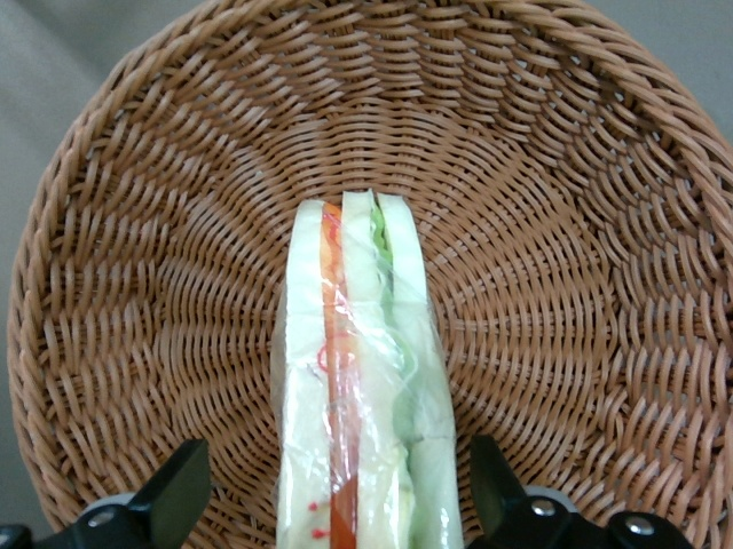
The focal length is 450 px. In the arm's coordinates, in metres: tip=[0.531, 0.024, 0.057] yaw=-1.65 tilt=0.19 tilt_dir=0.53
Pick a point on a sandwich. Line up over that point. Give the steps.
Sandwich: at (361, 378)
Going straight down, the gripper lands at: (337, 423)
Error right in the image ≈ 0.013 m
Error up in the image ≈ 0.024 m
Image right, in the arm's axes = (cos(yaw), sin(yaw)) = (cos(-1.65), sin(-1.65)) = (-0.079, -0.997)
Image up, in the arm's axes = (-sin(yaw), cos(yaw)) = (0.997, -0.079)
Move = error right × image right + error up × image up = 0.013 × (-0.079, -0.997) + 0.024 × (0.997, -0.079) = (0.023, -0.015) m
Goal = tip + move = (0.531, 0.024) + (0.023, -0.015) = (0.554, 0.009) m
Distance to move = √(0.023² + (-0.015)²) = 0.027 m
Already lined up (within 0.02 m)? 0.027 ≥ 0.02, so no
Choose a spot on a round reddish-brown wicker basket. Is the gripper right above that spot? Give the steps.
Round reddish-brown wicker basket: at (173, 229)
Going straight down, the gripper lands at: (337, 423)
Error right in the image ≈ -0.090 m
Error up in the image ≈ 0.078 m
Image right, in the arm's axes = (cos(yaw), sin(yaw)) = (cos(-1.65), sin(-1.65)) = (-0.079, -0.997)
Image up, in the arm's axes = (-sin(yaw), cos(yaw)) = (0.997, -0.079)
Move = error right × image right + error up × image up = -0.090 × (-0.079, -0.997) + 0.078 × (0.997, -0.079) = (0.085, 0.084) m
Goal = tip + move = (0.531, 0.024) + (0.085, 0.084) = (0.616, 0.108) m
Distance to move = √(0.085² + 0.084²) = 0.120 m
Lined up (within 0.02 m)? 0.120 ≥ 0.02, so no
